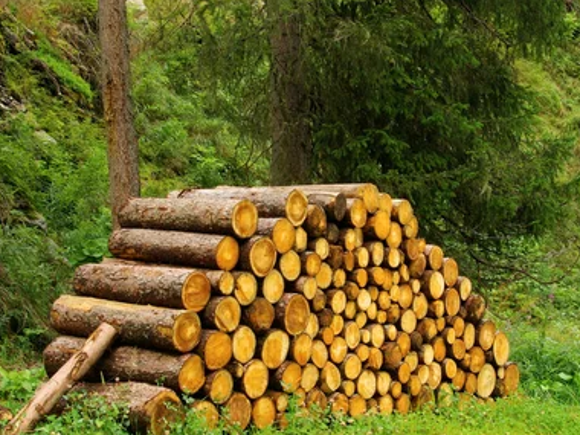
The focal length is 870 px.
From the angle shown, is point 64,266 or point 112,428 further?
point 64,266

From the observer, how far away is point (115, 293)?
7.23m

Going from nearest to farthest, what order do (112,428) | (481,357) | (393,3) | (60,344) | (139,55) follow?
(112,428) < (60,344) < (481,357) < (393,3) < (139,55)

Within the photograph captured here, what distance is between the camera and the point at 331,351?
7.60m

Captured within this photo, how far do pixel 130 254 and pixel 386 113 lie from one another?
4.10m

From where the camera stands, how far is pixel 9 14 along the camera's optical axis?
16.4m

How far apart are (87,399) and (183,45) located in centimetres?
591

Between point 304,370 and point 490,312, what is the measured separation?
8.62 meters

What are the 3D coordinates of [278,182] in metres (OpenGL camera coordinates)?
(-0.14, 0.43, -10.79)

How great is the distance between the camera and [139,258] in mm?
7646

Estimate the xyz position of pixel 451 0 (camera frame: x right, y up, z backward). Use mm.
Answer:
(2054, 2764, -11102)

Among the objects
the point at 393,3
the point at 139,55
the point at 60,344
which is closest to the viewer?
the point at 60,344

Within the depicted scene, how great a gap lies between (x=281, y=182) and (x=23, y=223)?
3.77 m

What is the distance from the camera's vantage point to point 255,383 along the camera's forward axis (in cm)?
691

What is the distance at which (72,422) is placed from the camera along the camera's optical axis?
238 inches

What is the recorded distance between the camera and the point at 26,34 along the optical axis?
16.4 metres

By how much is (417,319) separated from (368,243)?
1042 millimetres

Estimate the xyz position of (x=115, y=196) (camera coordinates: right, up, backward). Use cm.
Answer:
(-194, 24, -979)

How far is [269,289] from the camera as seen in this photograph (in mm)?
7163

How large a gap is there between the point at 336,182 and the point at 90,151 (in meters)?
5.48

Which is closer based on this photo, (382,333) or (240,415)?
(240,415)

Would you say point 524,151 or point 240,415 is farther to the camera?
point 524,151

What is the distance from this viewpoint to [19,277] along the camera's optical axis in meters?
10.7
